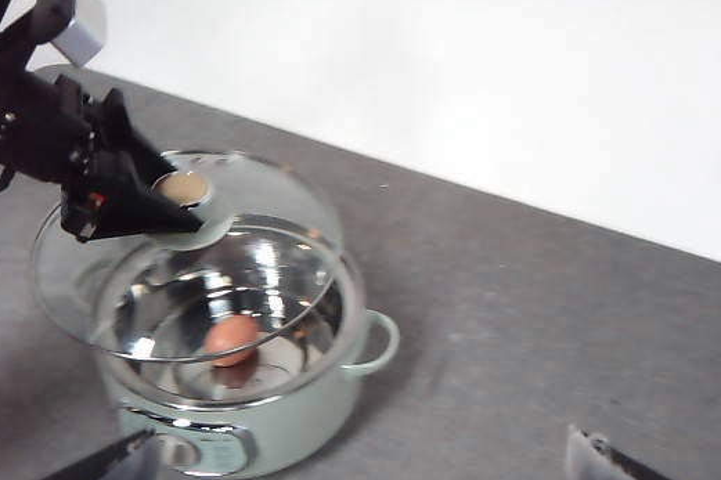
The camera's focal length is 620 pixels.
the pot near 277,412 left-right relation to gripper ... left
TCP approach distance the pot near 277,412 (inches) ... 13.0
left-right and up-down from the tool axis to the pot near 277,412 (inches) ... 3.2 left / 6.9 down
